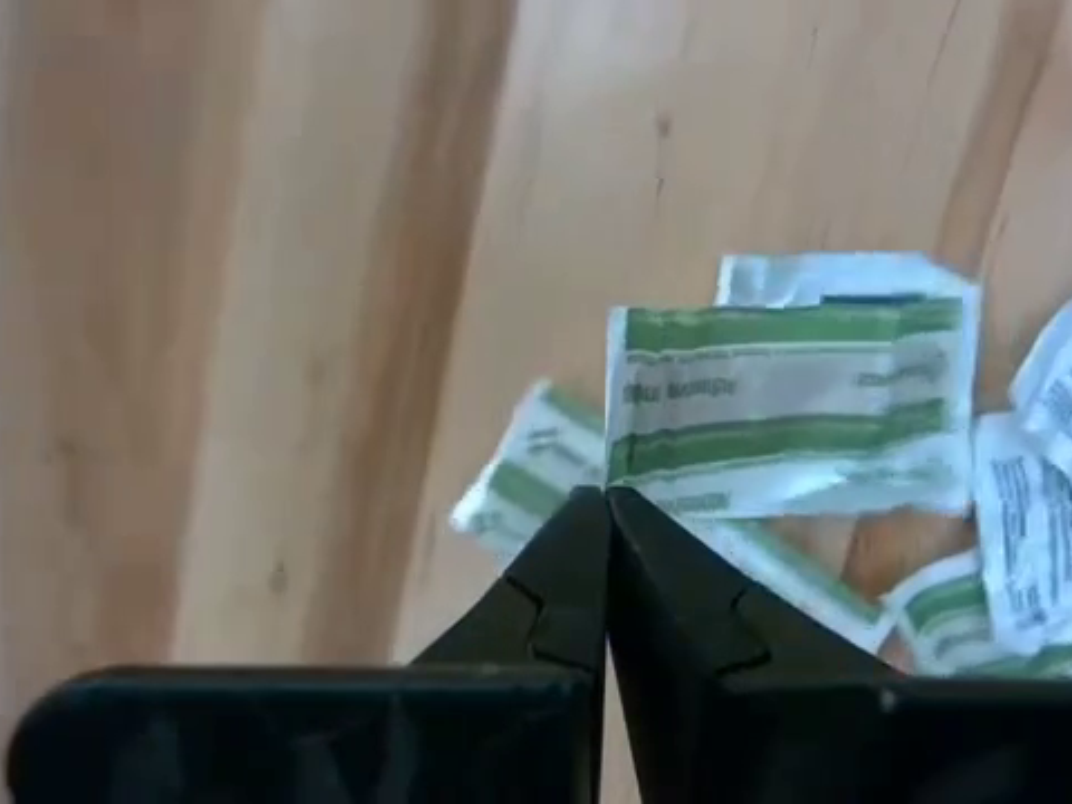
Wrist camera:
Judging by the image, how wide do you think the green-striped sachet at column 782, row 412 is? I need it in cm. roughly 4.0cm
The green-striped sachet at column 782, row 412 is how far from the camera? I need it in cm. roughly 14.0cm
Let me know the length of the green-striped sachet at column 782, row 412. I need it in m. roughly 0.072m
